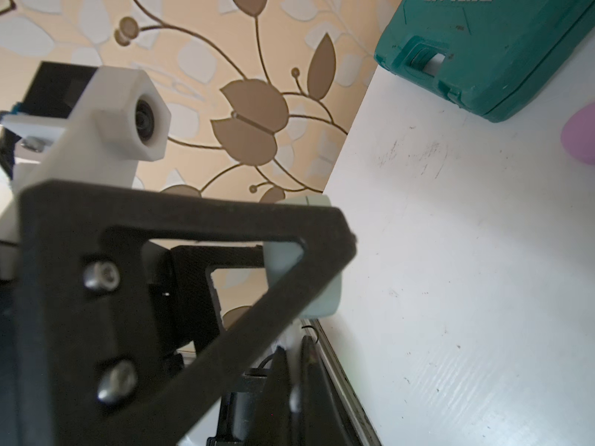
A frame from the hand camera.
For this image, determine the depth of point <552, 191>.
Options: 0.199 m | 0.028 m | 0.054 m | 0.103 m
0.199 m
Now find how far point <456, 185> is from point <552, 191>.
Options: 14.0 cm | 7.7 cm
7.7 cm
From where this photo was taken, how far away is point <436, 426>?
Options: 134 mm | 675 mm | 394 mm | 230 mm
230 mm
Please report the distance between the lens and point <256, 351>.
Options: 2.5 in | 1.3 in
2.5 in
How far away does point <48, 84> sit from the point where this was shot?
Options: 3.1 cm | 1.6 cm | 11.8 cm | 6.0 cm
11.8 cm
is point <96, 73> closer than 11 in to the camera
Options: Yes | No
Yes
